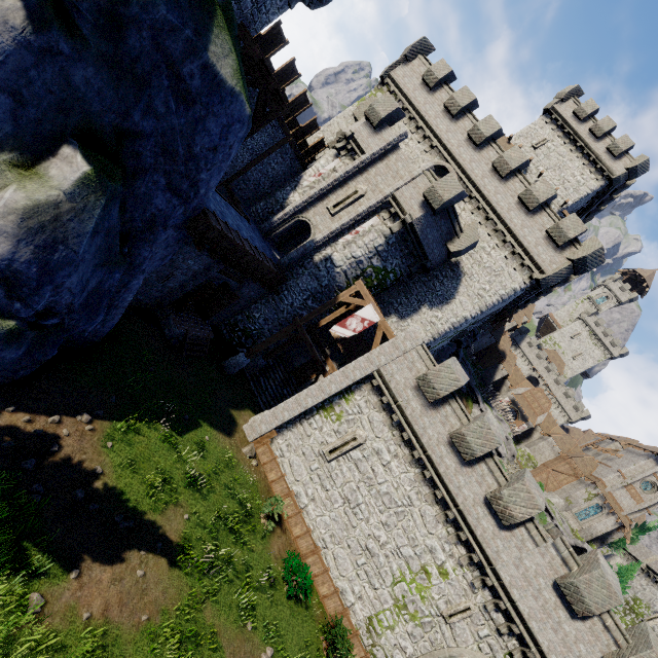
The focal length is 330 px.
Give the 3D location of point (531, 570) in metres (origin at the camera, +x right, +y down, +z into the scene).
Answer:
(8.74, 10.43, 14.23)

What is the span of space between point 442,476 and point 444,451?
1123 millimetres

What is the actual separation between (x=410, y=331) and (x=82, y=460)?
14.0 m

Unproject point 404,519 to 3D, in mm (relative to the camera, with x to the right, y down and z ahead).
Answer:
(3718, 9384, 16188)

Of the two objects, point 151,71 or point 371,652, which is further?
point 371,652

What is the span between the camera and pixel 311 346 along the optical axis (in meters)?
19.1

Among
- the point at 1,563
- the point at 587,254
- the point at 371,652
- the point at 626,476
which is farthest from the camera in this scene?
the point at 626,476

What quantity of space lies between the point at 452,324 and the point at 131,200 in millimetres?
19664

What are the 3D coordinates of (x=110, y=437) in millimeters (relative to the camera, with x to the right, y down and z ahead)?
(-7237, 3593, 10898)

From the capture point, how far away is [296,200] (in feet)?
71.3

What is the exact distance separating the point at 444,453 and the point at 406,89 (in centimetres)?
2620

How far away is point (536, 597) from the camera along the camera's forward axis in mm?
14055

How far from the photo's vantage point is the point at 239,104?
1073 centimetres

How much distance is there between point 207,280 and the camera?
663 inches

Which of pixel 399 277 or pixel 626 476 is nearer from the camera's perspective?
pixel 399 277

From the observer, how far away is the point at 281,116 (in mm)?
18703

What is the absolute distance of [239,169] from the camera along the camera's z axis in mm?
20656

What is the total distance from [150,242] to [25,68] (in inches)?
205

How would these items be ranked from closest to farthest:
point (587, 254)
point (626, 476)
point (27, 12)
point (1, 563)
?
1. point (27, 12)
2. point (1, 563)
3. point (587, 254)
4. point (626, 476)

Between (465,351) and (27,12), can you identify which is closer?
(27,12)

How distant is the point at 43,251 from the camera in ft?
25.1

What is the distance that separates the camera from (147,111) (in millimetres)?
8797

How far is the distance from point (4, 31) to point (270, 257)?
14.6 metres
